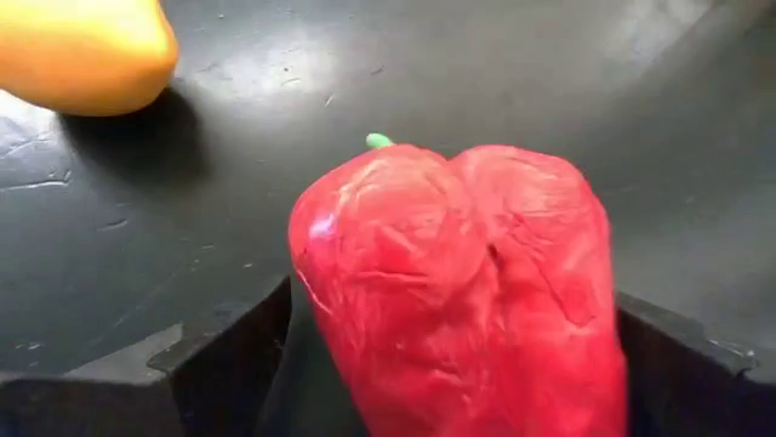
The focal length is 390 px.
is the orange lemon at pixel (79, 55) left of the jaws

yep

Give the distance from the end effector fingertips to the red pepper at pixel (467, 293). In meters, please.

0.036 meters

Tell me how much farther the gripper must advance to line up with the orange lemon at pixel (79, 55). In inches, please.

1.1 inches

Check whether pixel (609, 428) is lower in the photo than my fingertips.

yep

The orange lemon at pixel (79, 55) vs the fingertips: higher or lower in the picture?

higher

